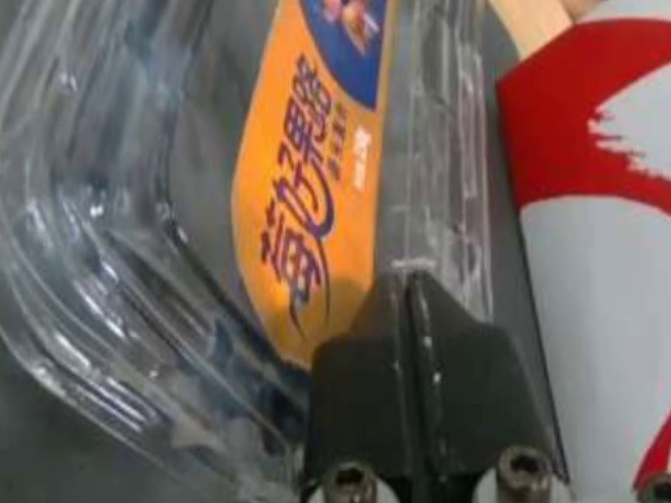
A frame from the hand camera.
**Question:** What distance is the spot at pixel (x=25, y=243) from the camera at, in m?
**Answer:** Somewhere near 0.12 m.

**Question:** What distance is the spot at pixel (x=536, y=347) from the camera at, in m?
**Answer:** Somewhere near 0.29 m.

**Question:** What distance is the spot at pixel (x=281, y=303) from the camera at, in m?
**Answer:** Somewhere near 0.15 m.

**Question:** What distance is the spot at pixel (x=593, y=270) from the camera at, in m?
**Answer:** Somewhere near 0.28 m.

